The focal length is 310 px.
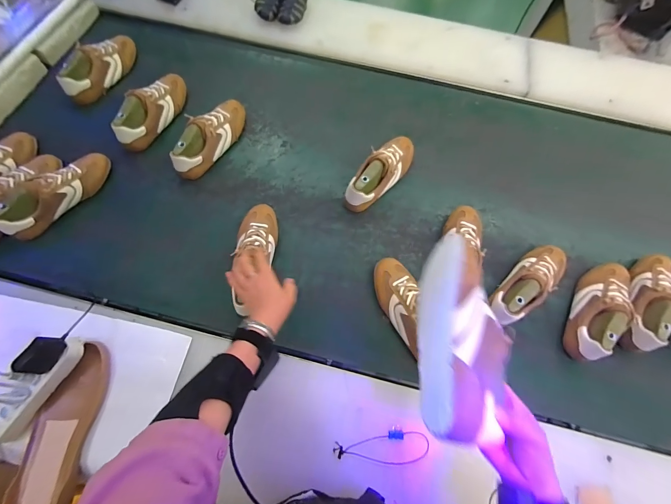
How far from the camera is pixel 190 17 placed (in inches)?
38.28

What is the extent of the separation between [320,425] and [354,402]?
7.3 centimetres

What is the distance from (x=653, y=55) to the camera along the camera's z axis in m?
1.05

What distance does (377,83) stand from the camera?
2.678 feet

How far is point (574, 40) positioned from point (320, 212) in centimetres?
140.2

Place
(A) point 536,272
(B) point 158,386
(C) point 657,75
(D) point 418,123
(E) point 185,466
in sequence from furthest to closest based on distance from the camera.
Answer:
(C) point 657,75, (D) point 418,123, (A) point 536,272, (B) point 158,386, (E) point 185,466

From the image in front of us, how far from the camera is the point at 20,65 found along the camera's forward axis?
32.07 inches

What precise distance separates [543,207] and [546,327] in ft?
1.20

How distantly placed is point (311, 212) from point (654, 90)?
1137 millimetres

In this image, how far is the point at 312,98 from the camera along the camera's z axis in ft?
2.83

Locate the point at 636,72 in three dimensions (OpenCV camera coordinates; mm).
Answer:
(922, -552, 963)

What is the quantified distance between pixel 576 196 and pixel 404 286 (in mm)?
707

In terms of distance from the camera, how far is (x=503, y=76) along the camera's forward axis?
922 mm

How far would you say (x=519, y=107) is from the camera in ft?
3.05

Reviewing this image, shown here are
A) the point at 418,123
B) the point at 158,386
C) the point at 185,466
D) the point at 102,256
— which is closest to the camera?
the point at 185,466

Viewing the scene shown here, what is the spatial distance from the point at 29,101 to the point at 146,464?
105.7 cm

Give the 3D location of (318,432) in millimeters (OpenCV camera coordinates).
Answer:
(-31, 329, 557)

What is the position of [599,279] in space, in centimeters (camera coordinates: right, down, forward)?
(59.7, 6.2, 70.6)

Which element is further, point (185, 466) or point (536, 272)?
point (536, 272)

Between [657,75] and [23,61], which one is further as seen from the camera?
[657,75]

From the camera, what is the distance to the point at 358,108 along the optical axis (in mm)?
818

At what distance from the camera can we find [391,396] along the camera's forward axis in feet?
1.89

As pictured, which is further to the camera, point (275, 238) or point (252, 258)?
point (275, 238)
